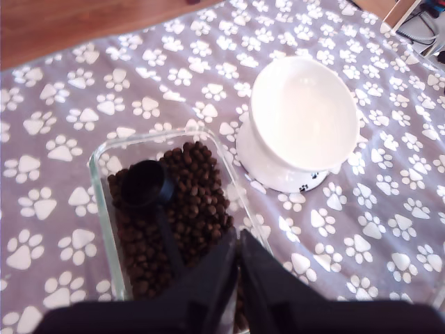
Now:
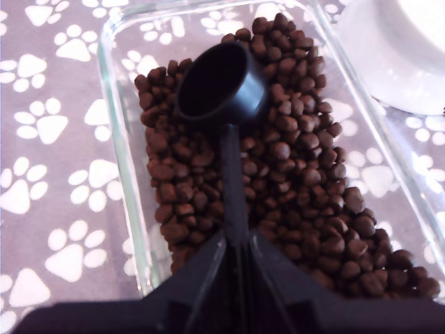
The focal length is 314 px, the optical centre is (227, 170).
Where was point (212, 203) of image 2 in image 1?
[157, 254]
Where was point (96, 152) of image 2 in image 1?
[76, 224]
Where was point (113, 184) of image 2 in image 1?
[89, 246]
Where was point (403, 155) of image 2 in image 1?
[274, 219]
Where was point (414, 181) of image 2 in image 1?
[280, 235]
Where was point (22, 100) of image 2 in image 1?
[23, 189]
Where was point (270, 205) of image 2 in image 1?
[192, 253]
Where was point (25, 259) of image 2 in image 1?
[28, 300]
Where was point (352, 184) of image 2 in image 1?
hidden
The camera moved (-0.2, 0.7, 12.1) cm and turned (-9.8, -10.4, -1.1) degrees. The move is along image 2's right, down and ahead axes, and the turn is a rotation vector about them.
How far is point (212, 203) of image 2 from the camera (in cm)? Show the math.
Match in image 1: (157, 254)
Lens distortion: small
Without the rotation = (157, 254) rotated by (9.8, 10.4, 1.1) degrees = (215, 196)
Parallax in y = 196 - 203 = -7 px, too small to triangulate
Estimated depth ≈ 15.3 cm
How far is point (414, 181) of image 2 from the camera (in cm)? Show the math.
Match in image 1: (280, 235)
Lens distortion: small
Without the rotation = (280, 235) rotated by (9.8, 10.4, 1.1) degrees = (339, 184)
Parallax in x = 339 - 414 = -75 px
Pixels from centre = 339 - 227 = 112 px
Depth = (focal length · move right - pixels from centre · move ahead) / parallax = (314 · (-0.2) - 112 · 12.1) / (-75) = (-62.8 - 1355.2) / (-75) = -1418 / (-75) = 18.9 cm
